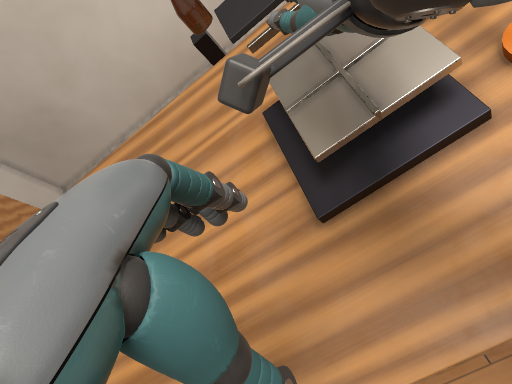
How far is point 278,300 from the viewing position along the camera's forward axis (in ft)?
1.43

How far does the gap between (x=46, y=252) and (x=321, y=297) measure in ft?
1.20

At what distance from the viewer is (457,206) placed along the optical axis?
368 millimetres

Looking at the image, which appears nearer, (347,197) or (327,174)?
(347,197)

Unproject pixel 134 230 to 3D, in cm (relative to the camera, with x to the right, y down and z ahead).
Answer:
(-3.5, 1.1, 10.1)

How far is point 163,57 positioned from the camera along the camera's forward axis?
184.3 cm

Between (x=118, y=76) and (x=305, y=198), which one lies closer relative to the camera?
(x=305, y=198)

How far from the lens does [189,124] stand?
692mm

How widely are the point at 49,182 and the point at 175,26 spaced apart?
1.27m

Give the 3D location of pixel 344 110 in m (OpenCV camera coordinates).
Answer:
(0.103, -0.095, 0.410)

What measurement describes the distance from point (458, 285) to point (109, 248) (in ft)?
1.14

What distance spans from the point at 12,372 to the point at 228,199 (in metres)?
0.14

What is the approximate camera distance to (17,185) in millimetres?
2017

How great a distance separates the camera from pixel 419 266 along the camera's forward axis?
364 millimetres

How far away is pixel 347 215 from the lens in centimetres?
43.1

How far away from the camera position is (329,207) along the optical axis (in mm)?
428

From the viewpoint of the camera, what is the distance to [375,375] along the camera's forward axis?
1.135 ft

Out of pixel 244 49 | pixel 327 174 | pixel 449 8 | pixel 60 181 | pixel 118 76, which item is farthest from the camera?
pixel 60 181

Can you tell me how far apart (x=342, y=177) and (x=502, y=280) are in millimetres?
191

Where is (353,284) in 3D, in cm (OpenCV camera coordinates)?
(10.9, 10.3, 39.3)

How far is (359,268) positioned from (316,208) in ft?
0.29

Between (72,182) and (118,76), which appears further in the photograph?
(72,182)

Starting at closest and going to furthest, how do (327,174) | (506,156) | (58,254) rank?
1. (58,254)
2. (506,156)
3. (327,174)
